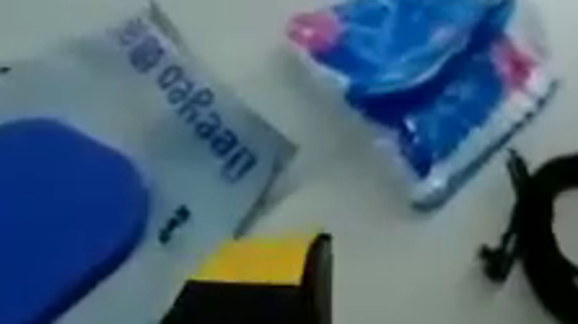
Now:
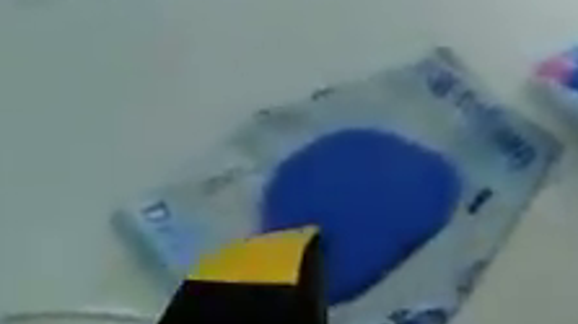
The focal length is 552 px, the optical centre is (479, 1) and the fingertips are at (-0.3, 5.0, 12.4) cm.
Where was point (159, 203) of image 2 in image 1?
out of view
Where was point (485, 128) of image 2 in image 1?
[192, 119]
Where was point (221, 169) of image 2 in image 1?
out of view
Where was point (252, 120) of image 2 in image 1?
out of view
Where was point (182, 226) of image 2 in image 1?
out of view
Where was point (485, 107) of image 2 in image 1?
[194, 89]
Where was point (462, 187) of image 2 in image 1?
[152, 205]
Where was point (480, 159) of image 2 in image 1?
[183, 164]
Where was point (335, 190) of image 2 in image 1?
[5, 202]
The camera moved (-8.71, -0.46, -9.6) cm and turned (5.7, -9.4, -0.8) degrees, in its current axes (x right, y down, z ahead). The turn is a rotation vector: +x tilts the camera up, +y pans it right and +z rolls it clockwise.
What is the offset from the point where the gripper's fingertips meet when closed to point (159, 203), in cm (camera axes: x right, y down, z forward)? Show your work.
In image 1: out of view, so can't triangulate
Depth by eye ≈ 19.8 cm
Right of the camera ≈ -13.9 cm
Down from the camera ≈ 8.7 cm
From the fingertips = (right, down, depth) - fingertips = (-13.9, 8.7, 19.8) - (-0.3, 5.0, 12.4) = (-13.6, 3.7, 7.4) cm
Would closing now pinch that exact spot? no
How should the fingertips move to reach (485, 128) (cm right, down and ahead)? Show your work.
In image 1: (192, 119)
Lens distortion: too large to triangulate
Depth by eye ≈ 30.6 cm
Right of the camera = (x - centre x) × depth / focal length = (485 - 479) × 30.6 / 552 = 0.3 cm
Down from the camera = (y - centre y) × depth / focal length = (128 - 1) × 30.6 / 552 = 7.0 cm
From the fingertips = (right, down, depth) - fingertips = (0.3, 7.0, 30.6) - (-0.3, 5.0, 12.4) = (0.6, 2.0, 18.2) cm
Would closing now pinch that exact spot? no
